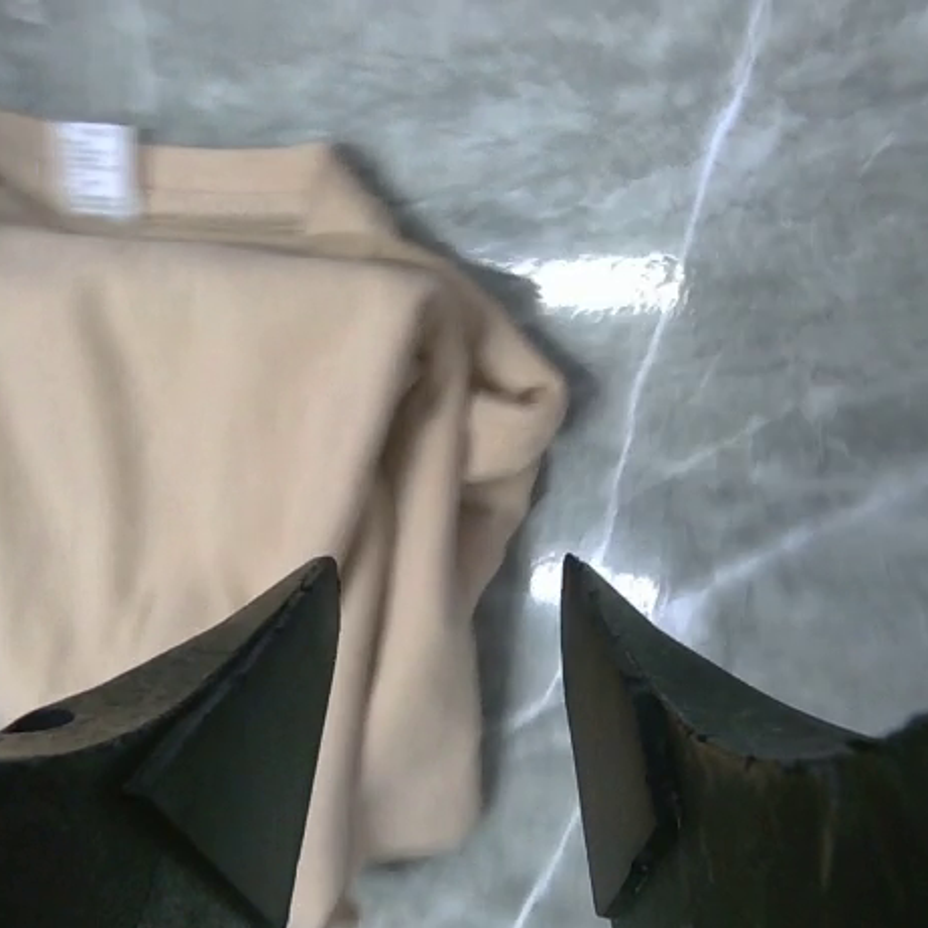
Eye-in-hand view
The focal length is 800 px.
the small white label near x=97, y=152 lateral side vs the fingertips = Left.
the tan cloth near x=172, y=404 left or right of hand = Left.
the tan cloth near x=172, y=404 offset from fingertips along pointing direction = 3.7 inches.
the small white label near x=97, y=152 depth along approach from the fingertips = 6.6 inches.
